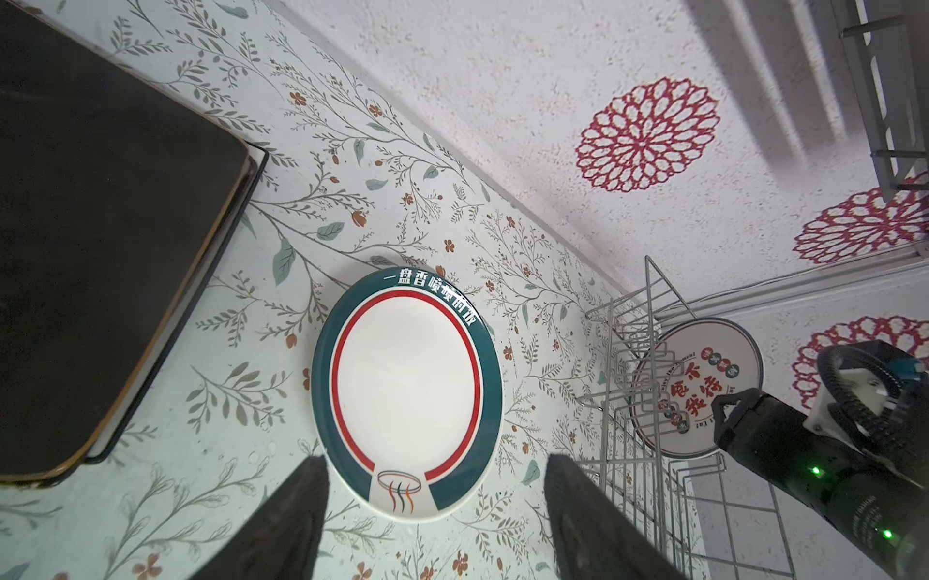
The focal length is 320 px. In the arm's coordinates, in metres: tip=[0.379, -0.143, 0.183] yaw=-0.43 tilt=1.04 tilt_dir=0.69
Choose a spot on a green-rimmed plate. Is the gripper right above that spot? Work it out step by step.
Green-rimmed plate: at (408, 387)
Spot straight below the gripper: (279, 461)
Gap right in the picture ≈ 0.103 m
Gap up in the picture ≈ 0.054 m
Picture right, in the arm's axes = (cos(yaw), sin(yaw)) = (cos(-0.43), sin(-0.43)) = (0.909, -0.417)
Picture up, in the arm's axes = (-sin(yaw), cos(yaw)) = (0.417, 0.909)
Move = gap right × picture right + gap up × picture up = 0.103 × (0.909, -0.417) + 0.054 × (0.417, 0.909) = (0.116, 0.006) m
New position = tip + move = (0.379, -0.143) + (0.116, 0.006) = (0.495, -0.137) m
Distance to move = √(0.116² + 0.006²) = 0.116 m
Lined up (within 0.02 m)? 0.116 ≥ 0.02, so no
